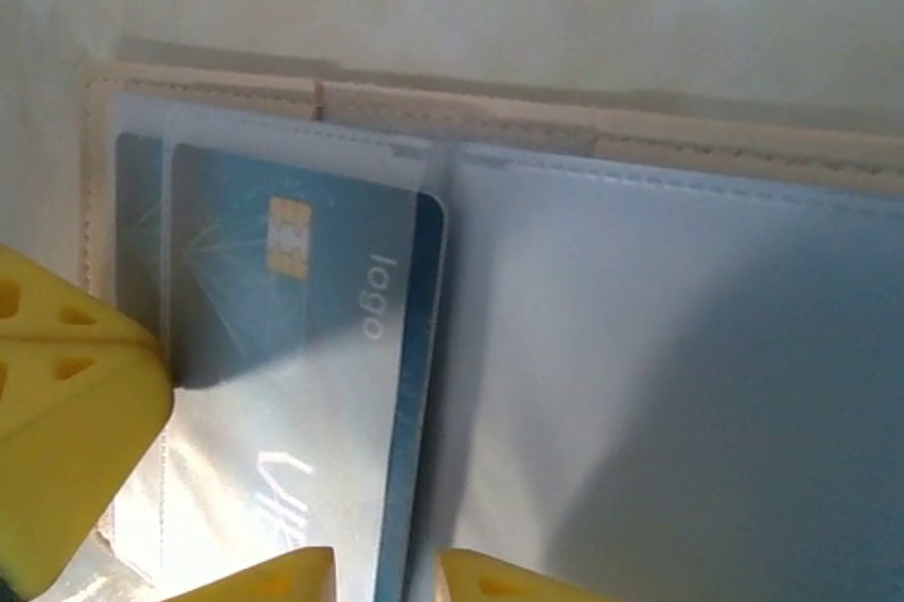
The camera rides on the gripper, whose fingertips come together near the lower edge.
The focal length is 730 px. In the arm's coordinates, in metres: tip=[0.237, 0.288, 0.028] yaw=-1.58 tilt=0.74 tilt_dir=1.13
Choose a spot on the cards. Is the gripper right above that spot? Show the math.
Cards: pixel (290, 349)
Where the gripper would land: (450, 543)
Offset right in the picture ~ -0.027 m
Offset up in the picture ~ 0.026 m
Picture right, in the arm's axes = (cos(yaw), sin(yaw)) = (cos(-1.58), sin(-1.58)) = (-0.009, -1.000)
Picture up, in the arm's axes = (-sin(yaw), cos(yaw)) = (1.000, -0.009)
Move = offset right * picture right + offset up * picture up = -0.027 * (-0.009, -1.000) + 0.026 * (1.000, -0.009) = (0.026, 0.027) m
Goal = tip + move = (0.237, 0.288) + (0.026, 0.027) = (0.263, 0.315) m
Length of the move = sqrt(0.026**2 + 0.027**2) = 0.037 m
Lined up (within 0.02 m)? 0.037 >= 0.02, so no
